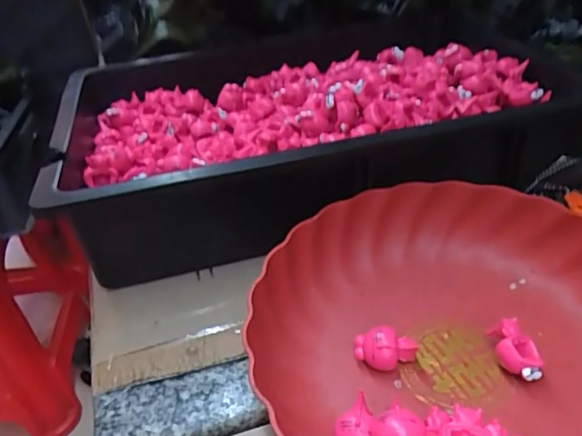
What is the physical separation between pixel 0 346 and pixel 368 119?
89.4 centimetres

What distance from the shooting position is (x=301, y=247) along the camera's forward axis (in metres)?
0.364

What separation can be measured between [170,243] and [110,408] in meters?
0.122

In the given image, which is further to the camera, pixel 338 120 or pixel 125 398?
pixel 338 120

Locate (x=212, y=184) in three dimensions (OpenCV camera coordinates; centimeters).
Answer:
(-5.2, -2.2, 35.9)

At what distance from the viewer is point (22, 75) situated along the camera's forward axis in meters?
1.004

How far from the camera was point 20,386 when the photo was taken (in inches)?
41.81

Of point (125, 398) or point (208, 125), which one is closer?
point (125, 398)

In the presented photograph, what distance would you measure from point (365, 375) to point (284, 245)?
0.319 feet

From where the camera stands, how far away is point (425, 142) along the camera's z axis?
37.7 centimetres

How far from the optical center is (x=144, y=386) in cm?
33.6

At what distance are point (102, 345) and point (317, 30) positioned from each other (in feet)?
1.286

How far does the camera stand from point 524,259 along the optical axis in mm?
381

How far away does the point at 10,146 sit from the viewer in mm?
982

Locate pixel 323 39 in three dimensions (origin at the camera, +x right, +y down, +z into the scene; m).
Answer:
(0.037, -0.207, 0.617)

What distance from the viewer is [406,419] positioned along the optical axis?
0.262 m

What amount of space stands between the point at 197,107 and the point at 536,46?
13.87 inches

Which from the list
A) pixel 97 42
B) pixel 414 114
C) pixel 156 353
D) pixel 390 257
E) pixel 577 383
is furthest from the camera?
pixel 97 42

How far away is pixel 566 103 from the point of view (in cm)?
39.6

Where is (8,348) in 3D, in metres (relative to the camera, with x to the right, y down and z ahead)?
(-0.539, 0.250, 1.028)

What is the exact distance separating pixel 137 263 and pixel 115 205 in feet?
0.225

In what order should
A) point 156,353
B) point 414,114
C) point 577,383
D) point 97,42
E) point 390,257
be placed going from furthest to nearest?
point 97,42 → point 414,114 → point 390,257 → point 156,353 → point 577,383

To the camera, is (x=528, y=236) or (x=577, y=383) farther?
(x=528, y=236)
